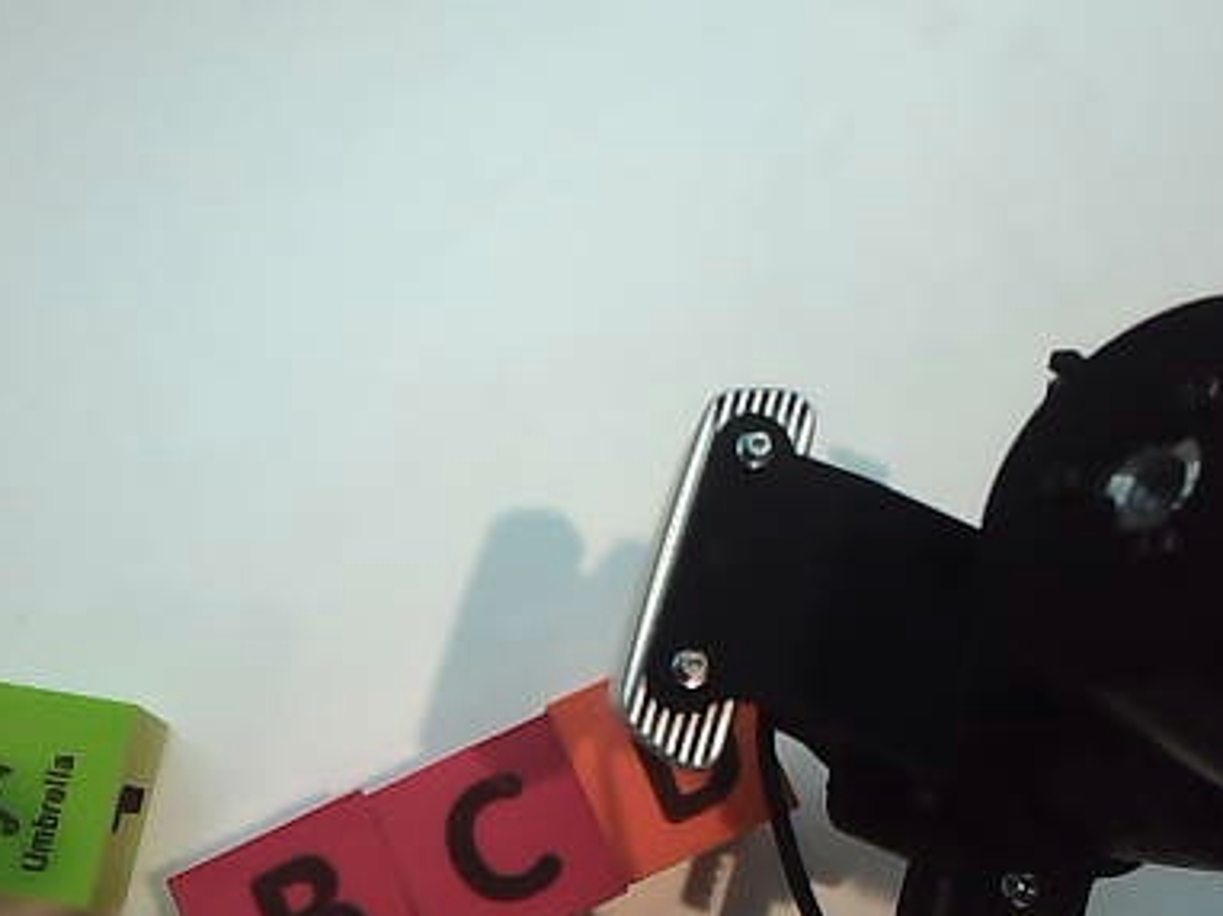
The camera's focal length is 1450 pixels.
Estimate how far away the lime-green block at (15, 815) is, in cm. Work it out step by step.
Physical span ~ 4.9 cm
Edge pixels: (1, 894), (38, 690)
Span in the image = sqrt((38 - 1)**2 + (894 - 690)**2) = 207 px
Depth = focal length * physical span / span in the image = 1450 * 4.9 / 207 = 34.3 cm
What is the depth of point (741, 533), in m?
0.284
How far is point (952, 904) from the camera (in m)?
0.296
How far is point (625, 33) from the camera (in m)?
0.483
